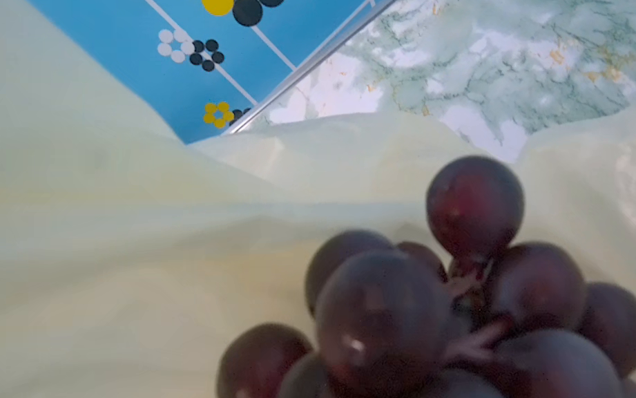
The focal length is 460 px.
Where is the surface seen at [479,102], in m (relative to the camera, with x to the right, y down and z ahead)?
(0.114, -0.062, 0.314)

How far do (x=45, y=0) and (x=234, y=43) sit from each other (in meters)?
0.15

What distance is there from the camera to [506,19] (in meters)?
0.34

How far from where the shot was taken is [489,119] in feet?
0.99

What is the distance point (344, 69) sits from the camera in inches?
16.32

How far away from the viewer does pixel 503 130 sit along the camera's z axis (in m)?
0.29

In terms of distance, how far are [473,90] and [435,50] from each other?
57 millimetres

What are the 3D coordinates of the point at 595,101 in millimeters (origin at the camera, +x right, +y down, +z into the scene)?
(169, -56, 263)

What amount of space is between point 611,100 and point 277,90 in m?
0.35

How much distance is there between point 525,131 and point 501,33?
0.286 feet

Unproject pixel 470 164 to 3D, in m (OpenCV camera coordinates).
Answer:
(0.034, -0.007, 0.098)

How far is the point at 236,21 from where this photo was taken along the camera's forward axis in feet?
1.60

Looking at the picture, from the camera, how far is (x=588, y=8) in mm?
296

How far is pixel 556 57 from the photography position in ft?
0.96

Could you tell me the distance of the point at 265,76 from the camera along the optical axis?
53.1 centimetres

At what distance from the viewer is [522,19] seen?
326 millimetres
